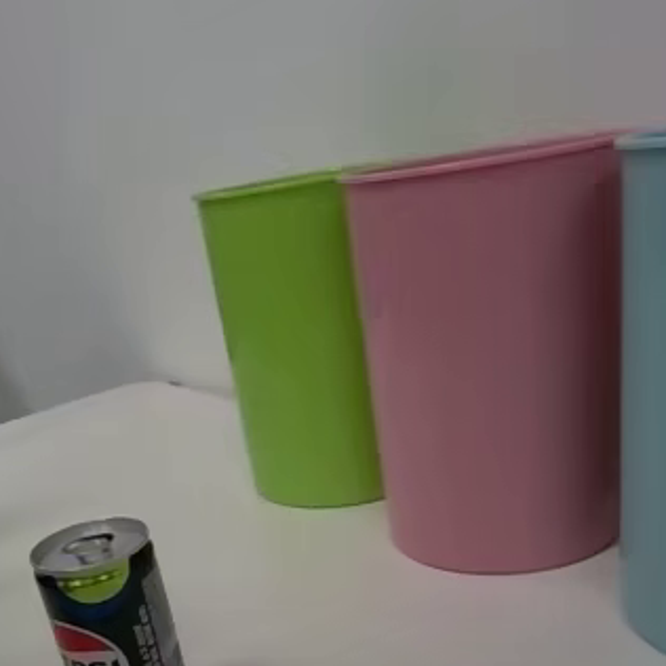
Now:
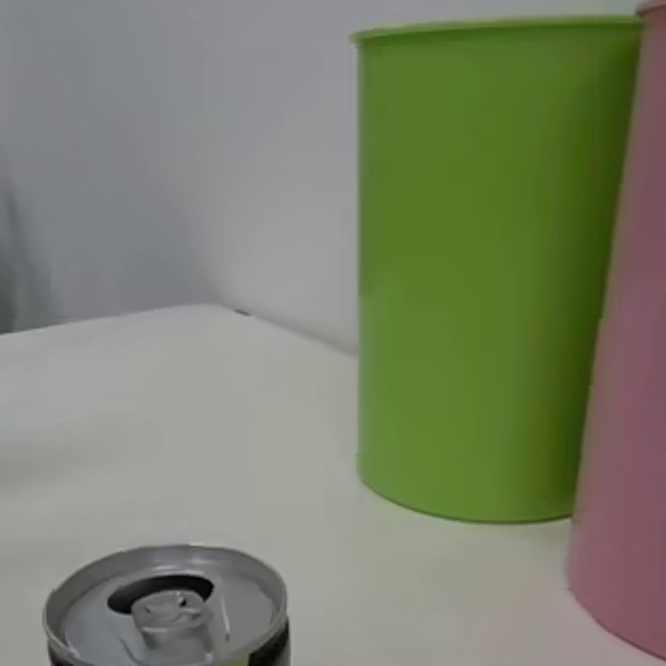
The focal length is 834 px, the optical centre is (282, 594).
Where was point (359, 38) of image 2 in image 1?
[197, 199]
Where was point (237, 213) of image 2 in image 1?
[156, 308]
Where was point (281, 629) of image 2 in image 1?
[145, 544]
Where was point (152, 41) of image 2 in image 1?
[71, 183]
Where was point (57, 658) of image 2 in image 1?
[39, 575]
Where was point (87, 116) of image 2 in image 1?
[28, 244]
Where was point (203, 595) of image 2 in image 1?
[108, 539]
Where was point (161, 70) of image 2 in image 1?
[81, 205]
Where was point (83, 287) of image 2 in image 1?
[44, 382]
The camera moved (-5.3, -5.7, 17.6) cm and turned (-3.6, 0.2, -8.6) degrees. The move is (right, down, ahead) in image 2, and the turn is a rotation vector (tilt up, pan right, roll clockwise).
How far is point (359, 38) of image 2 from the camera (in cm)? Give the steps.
Same point in image 1: (197, 199)
Lens distortion: too large to triangulate
Estimated depth ≈ 37.2 cm
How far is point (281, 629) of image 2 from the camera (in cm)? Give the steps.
Same point in image 1: (145, 544)
Lens distortion: small
With the camera's turn undone = (145, 544) rotated by (3.6, -0.2, 8.6) degrees = (154, 471)
Disparity in y = 471 - 629 = -158 px
Pixels from centre = 471 - 594 = -123 px
Depth = (focal length × move down - pixels from centre × move ahead) / disparity = (834 × (-5.7) - (-123) × 17.6) / (-158) = (-4753.8 - (-2164.8)) / (-158) = -2589 / (-158) = 16.4 cm
